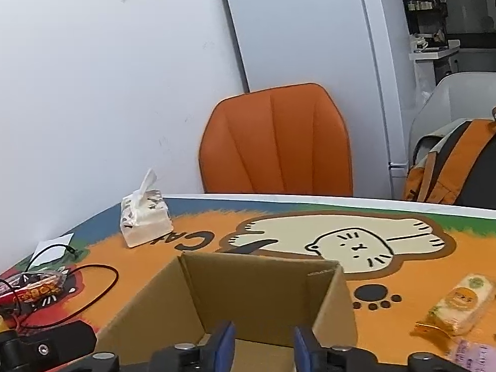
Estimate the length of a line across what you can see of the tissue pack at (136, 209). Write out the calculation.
Actual size ≈ 8.6 cm
Edge pixels: (120, 216), (164, 200)
Apparent size = √((164 − 120)² + (216 − 200)²) = 47 px
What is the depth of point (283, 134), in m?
1.169
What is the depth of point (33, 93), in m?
0.718
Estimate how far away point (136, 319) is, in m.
0.288
